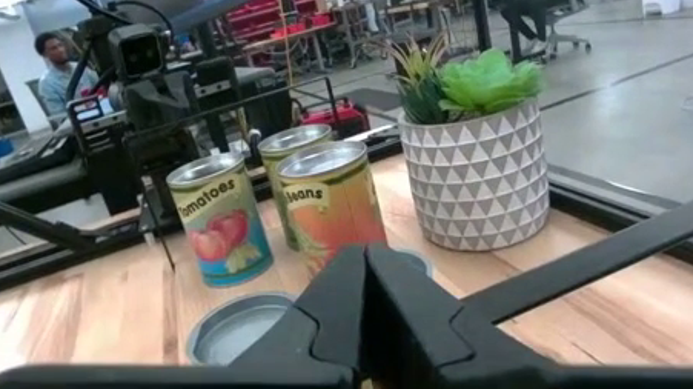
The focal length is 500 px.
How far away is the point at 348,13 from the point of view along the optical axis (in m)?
4.17

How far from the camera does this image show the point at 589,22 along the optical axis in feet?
14.57

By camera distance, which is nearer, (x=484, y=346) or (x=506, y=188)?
(x=484, y=346)

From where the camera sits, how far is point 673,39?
12.019 ft

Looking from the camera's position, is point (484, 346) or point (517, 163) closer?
point (484, 346)

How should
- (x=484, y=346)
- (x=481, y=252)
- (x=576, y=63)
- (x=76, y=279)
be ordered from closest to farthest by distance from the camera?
(x=484, y=346), (x=481, y=252), (x=76, y=279), (x=576, y=63)

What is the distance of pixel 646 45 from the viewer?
368.5 centimetres

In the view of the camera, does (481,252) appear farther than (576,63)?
No

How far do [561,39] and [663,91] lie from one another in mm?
1276

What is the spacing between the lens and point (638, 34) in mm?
3978

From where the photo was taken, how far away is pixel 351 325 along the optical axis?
0.07 meters

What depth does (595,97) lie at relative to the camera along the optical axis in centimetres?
298.3

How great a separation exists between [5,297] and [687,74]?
3502 millimetres

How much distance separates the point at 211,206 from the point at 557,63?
3844 mm

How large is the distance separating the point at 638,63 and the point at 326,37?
225.7 centimetres

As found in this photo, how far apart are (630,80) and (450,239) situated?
127.06 inches

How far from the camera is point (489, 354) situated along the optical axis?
0.208 ft

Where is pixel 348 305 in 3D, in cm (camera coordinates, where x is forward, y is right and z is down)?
(7.7, 0.0, 1.7)

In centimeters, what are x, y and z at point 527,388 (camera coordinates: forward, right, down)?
(4.1, 1.4, 1.6)

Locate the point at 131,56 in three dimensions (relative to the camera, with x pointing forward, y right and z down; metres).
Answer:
(0.489, -0.217, -0.139)

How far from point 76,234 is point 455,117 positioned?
472mm

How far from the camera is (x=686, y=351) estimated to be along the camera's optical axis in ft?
0.95

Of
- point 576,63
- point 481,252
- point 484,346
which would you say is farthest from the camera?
point 576,63
